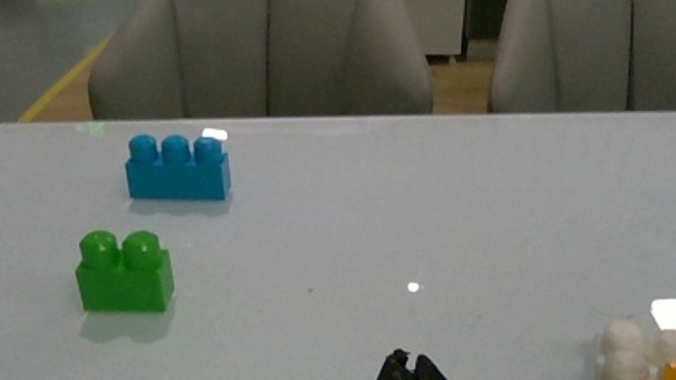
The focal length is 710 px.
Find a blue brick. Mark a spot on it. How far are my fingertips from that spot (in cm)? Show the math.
Where the fingertips would meet: at (386, 353), depth ≈ 10.2 cm
Blue brick: at (178, 173), depth ≈ 67.8 cm
Ahead = object depth − fingertip depth = 67.8 − 10.2 = 57.6 cm
Right of the fingertips ≈ -15.0 cm
Down from the fingertips ≈ -5.3 cm
Straight-line distance = √(ahead² + right² + down²) = √(57.6² + (-15.0)² + (-5.3)²) = 59.8 cm
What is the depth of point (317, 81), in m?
1.037
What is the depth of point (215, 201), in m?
0.694
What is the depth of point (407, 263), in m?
0.595
